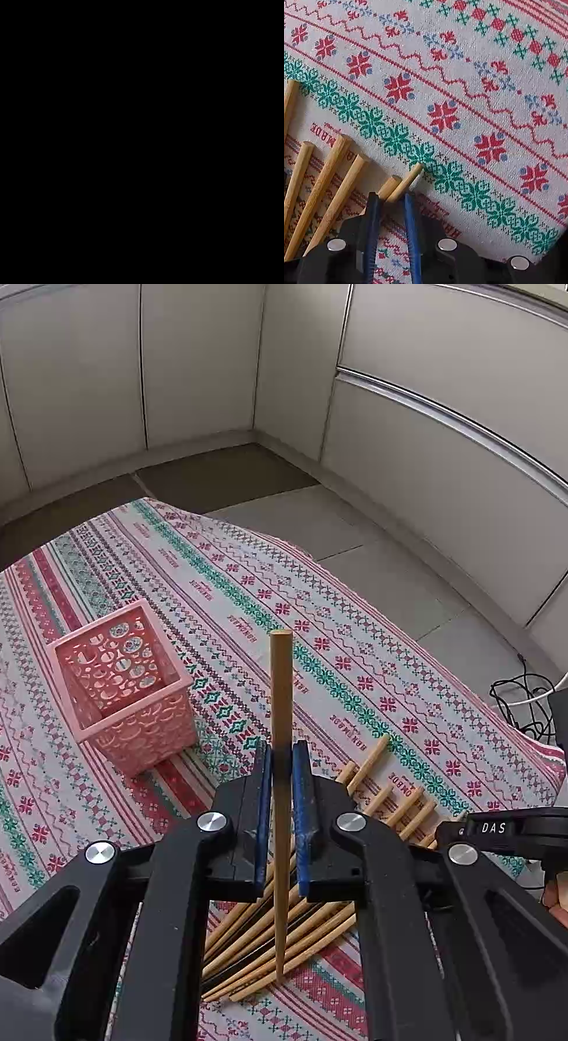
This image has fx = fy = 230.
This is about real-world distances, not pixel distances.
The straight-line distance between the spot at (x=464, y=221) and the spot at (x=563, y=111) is 8 centimetres.
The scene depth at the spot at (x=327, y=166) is 13 centimetres.
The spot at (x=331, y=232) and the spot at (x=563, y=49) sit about 18 centimetres from each other.
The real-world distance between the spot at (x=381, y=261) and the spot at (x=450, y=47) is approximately 13 centimetres.
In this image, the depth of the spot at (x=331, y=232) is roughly 14 centimetres.
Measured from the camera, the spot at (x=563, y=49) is 10 centimetres away.
